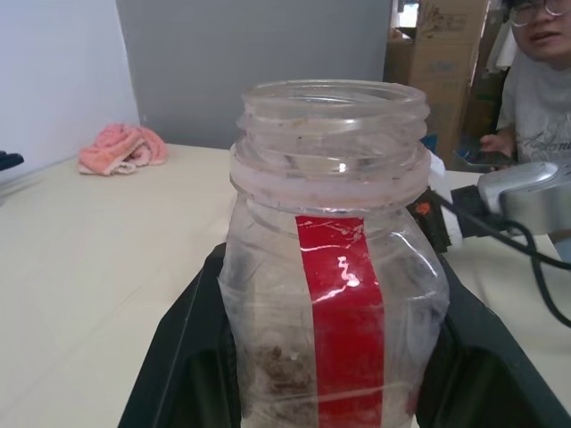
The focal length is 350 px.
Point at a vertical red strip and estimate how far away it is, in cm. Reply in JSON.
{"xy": [340, 274], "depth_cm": 6.1}
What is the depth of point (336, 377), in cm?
6.1
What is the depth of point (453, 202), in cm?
30.1
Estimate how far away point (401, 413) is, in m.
0.07
